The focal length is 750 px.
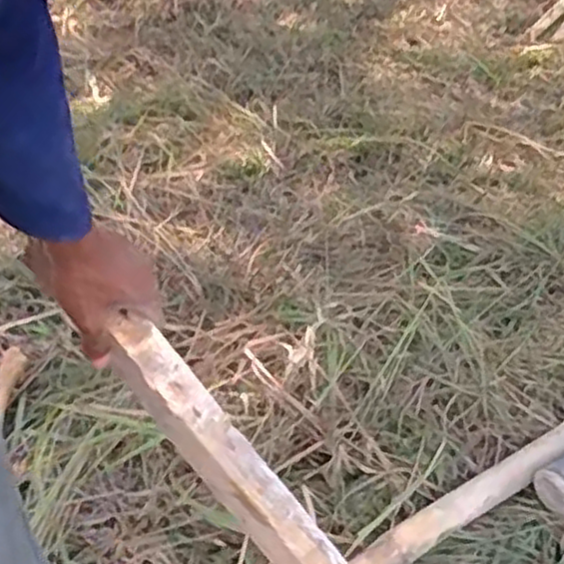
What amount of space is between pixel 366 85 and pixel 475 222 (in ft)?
2.770

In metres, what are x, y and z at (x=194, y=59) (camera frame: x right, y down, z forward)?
(-0.251, -0.651, 2.242)

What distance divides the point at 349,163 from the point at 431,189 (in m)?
0.238

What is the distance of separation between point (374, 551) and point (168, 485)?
1.041 feet

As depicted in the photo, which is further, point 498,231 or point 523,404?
point 498,231

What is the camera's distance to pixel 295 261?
1.522 meters

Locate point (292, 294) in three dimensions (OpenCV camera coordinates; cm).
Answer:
(2.4, 2.6, 148.0)

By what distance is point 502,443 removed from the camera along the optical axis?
1211mm

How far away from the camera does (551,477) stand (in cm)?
112.3

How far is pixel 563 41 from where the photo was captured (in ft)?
8.389

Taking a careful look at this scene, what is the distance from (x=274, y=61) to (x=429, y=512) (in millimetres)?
1623

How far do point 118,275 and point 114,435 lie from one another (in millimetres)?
629

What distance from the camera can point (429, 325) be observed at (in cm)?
139.3

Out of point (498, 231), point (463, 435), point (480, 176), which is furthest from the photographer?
point (480, 176)

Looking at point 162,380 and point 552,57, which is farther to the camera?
point 552,57

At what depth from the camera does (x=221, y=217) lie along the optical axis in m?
1.631

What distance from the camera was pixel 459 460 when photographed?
1203 millimetres

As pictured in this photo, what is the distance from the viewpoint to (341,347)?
1.349 meters

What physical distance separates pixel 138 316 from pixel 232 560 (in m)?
0.518

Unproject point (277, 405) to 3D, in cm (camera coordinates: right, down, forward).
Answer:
(-0.6, 20.2, 122.3)

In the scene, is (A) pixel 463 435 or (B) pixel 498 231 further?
(B) pixel 498 231

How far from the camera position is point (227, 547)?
41.41 inches

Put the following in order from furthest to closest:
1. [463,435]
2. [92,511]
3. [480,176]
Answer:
1. [480,176]
2. [463,435]
3. [92,511]
